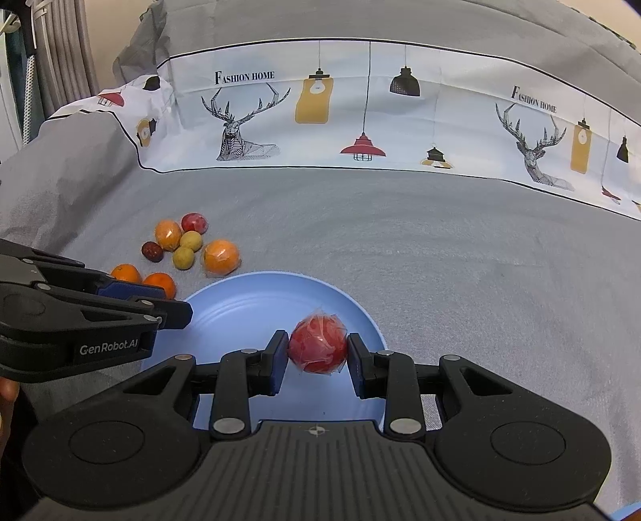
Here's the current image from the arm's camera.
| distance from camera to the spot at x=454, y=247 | 33.5 centimetres. |
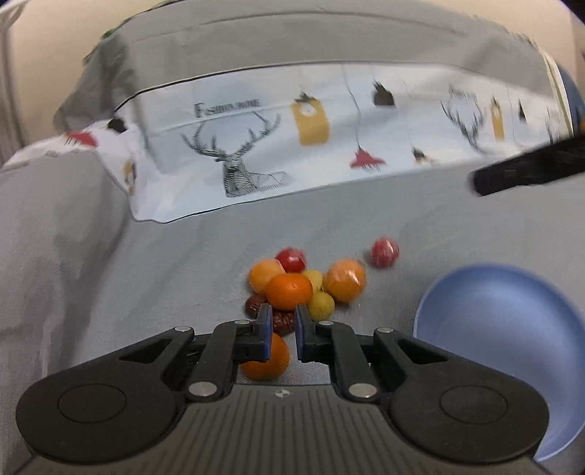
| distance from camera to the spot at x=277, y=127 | 49.3 centimetres. |
